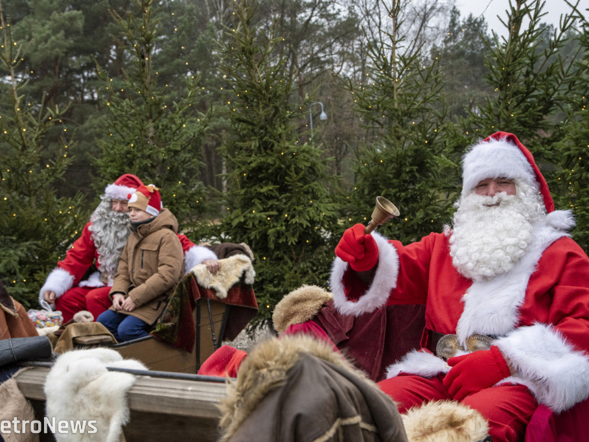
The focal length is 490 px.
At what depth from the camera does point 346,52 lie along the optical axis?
18939mm

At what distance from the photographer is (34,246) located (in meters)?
6.44

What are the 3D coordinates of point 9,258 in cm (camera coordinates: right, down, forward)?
(-349, 46, 602)

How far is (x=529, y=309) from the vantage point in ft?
8.38

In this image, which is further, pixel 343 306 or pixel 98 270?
pixel 98 270

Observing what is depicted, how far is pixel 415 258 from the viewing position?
3170 mm

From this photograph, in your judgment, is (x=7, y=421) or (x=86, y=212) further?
(x=86, y=212)

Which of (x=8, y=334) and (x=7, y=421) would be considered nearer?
(x=7, y=421)

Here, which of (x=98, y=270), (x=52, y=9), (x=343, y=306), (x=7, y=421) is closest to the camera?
(x=7, y=421)

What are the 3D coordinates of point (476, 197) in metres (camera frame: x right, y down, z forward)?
(1.14, -0.15, 3.09)

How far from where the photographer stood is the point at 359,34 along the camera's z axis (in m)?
18.5

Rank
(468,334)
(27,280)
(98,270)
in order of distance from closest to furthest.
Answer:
1. (468,334)
2. (98,270)
3. (27,280)

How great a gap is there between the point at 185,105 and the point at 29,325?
15.2 ft

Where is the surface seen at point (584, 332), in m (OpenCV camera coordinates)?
(1.35, 0.52, 2.30)

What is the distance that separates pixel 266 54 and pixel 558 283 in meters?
5.00

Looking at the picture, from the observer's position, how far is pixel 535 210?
2.92 meters

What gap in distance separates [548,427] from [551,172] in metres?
4.54

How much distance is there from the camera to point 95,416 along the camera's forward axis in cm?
162

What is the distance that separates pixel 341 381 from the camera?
1.15 metres

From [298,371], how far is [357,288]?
2.10 meters

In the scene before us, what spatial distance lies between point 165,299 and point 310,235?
2.45 metres

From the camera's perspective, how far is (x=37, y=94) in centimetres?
1926

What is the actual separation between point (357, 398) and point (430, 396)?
1.53m
